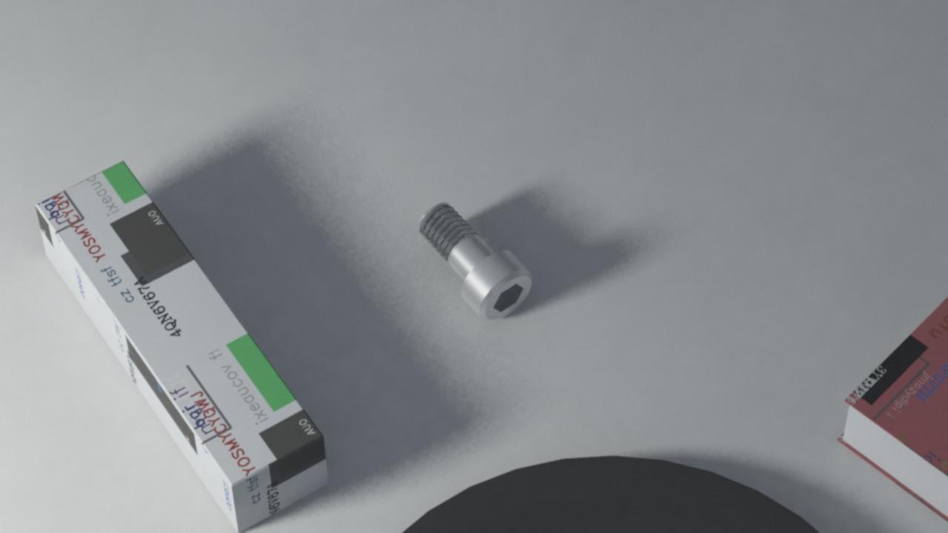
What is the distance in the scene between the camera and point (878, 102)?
139.4 centimetres

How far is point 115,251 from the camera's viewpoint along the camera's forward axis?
50.96 inches

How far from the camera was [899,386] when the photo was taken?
125.9 centimetres

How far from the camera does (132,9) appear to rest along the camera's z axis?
1430 millimetres

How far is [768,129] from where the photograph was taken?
1.385 meters

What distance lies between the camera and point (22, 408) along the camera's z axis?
1.296 metres

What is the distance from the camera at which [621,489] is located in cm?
125.5

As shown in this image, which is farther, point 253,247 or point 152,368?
point 253,247

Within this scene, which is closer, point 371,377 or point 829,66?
point 371,377

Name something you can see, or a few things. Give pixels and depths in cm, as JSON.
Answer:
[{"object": "box", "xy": [183, 346], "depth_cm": 126.4}]

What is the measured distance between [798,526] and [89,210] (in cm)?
35.5

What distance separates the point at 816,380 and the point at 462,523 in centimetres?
18.2

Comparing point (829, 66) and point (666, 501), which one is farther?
point (829, 66)

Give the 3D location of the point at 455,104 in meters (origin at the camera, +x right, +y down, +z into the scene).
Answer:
(-0.009, -0.080, 1.395)

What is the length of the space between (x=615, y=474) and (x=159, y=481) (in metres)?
0.204

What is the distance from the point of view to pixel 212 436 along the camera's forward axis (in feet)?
4.061

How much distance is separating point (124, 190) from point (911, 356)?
0.368 meters

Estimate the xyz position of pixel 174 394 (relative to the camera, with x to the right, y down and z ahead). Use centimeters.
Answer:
(-13.2, 5.6, 125.0)
